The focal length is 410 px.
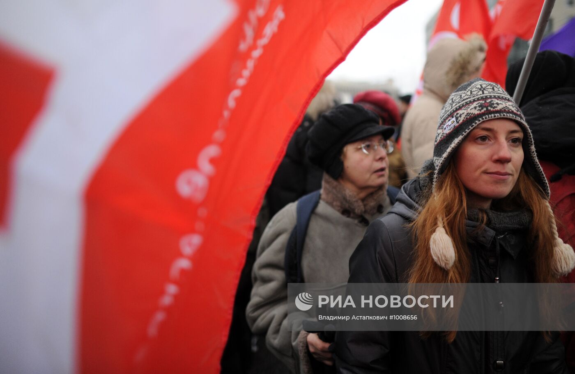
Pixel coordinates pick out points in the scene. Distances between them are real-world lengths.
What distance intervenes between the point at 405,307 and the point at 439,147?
59cm

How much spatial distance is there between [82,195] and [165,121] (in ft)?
1.09

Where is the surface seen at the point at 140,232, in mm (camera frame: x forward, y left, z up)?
(1281, 459, -143)

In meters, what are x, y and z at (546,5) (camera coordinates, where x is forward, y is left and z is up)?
(1.65, -1.04, 0.73)

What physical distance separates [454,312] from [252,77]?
105 centimetres

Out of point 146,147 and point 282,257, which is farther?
point 282,257

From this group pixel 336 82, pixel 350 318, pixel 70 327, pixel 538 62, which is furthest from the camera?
pixel 336 82

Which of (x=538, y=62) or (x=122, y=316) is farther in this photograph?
(x=538, y=62)

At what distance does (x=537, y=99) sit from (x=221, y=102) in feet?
5.29

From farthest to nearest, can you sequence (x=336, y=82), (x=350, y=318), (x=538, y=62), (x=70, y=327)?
1. (x=336, y=82)
2. (x=538, y=62)
3. (x=350, y=318)
4. (x=70, y=327)

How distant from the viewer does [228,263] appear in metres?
1.33

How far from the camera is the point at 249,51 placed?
1.37 m

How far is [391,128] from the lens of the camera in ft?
7.56

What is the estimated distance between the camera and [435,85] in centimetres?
290

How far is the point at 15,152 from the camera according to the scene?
3.82ft

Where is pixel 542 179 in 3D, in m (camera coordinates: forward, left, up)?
(1.57, -0.98, 0.03)

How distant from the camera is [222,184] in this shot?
1356 mm

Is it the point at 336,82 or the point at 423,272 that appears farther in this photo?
the point at 336,82

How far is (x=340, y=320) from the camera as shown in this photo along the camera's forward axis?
157 cm

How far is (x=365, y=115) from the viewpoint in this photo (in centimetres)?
231

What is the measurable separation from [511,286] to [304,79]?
1.05 meters

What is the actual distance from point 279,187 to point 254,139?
1947mm

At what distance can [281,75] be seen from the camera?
4.58 feet
